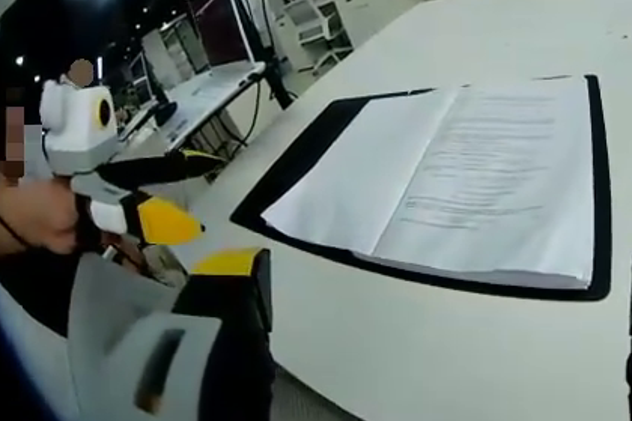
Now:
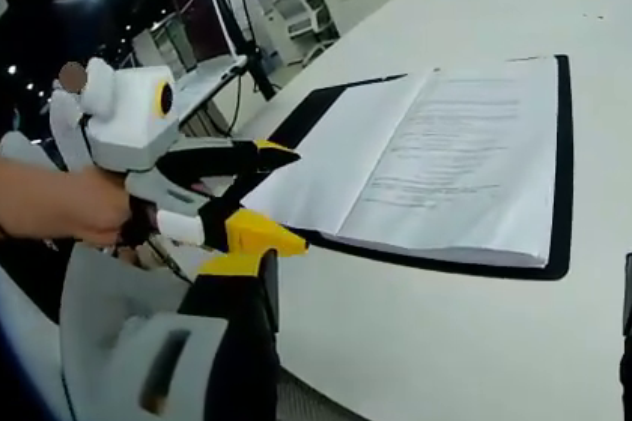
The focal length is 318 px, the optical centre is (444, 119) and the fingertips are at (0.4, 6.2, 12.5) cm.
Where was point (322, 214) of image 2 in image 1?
[354, 232]
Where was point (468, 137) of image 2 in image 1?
[505, 157]
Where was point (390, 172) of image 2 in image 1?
[425, 191]
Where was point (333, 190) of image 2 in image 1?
[363, 207]
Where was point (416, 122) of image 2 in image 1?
[449, 140]
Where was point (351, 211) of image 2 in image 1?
[385, 230]
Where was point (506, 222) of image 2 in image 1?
[552, 245]
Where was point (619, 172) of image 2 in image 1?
out of view
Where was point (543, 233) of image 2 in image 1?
[587, 255]
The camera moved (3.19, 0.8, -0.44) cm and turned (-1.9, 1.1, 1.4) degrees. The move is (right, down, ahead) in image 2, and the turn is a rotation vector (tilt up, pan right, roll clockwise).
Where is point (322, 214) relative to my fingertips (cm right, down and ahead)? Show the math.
In image 1: (354, 232)
Lens distortion: too large to triangulate
Estimated depth ≈ 30.3 cm
Right of the camera ≈ -12.6 cm
Down from the camera ≈ 9.9 cm
Offset = (right, down, depth) - fingertips = (-12.6, 9.9, 30.3) - (0.4, 6.2, 12.5) = (-13.0, 3.7, 17.8) cm
Would the fingertips close on that exact spot? no
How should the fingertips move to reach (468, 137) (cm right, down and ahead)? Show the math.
In image 1: (505, 157)
Lens distortion: small
Corrected for the turn = (505, 157) rotated by (1.9, -1.1, -1.4) degrees = (499, 145)
Parallax in x = 499 - 468 = 31 px
Pixels from centre = 499 - 444 = 55 px
Depth = (focal length · move right - pixels from centre · move ahead) / parallax = (318 · 3.19 - 55 · (-0.44)) / 31 = (1014.42 - (-24.2)) / 31 = 1038.62 / 31 = 33.5 cm
Right of the camera = (x - centre x) · depth / focal length = (468 - 444) · 33.5 / 318 = 2.5 cm
Down from the camera = (y - centre y) · depth / focal length = (137 - 119) · 33.5 / 318 = 1.9 cm
Offset = (right, down, depth) - fingertips = (2.5, 1.9, 33.5) - (0.4, 6.2, 12.5) = (2.1, -4.3, 21.0) cm
Would the fingertips close on that exact spot? no
